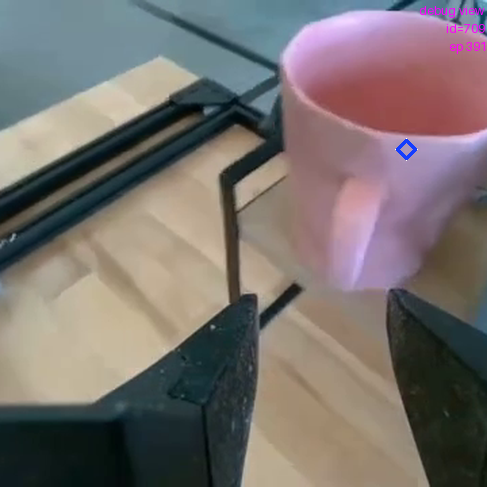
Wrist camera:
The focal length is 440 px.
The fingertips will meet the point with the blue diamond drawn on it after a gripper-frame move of 2.9 cm to the right, 3.5 cm up and 4.3 cm forward.
